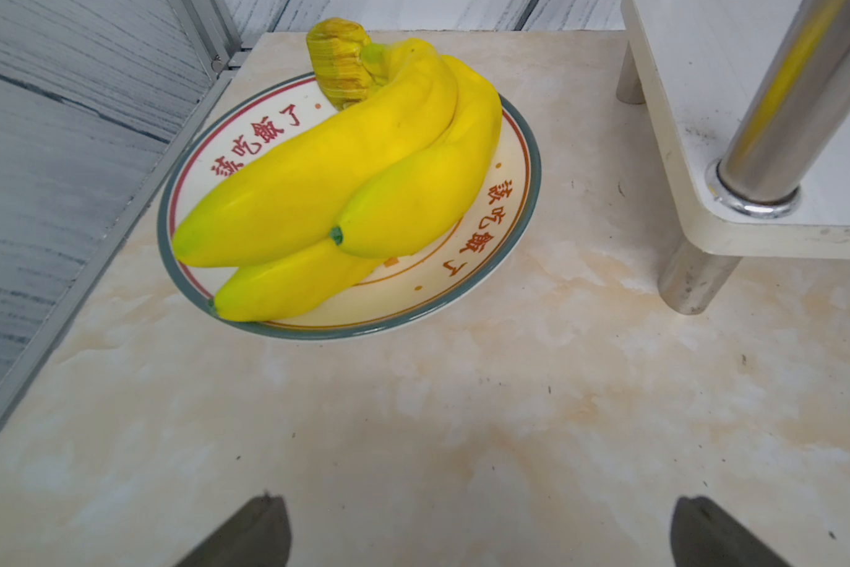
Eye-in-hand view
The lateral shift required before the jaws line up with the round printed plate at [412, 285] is 2.5cm left.
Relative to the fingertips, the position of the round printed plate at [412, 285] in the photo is higher.
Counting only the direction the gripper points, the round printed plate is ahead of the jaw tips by 10.6cm.
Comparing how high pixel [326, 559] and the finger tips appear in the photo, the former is lower.
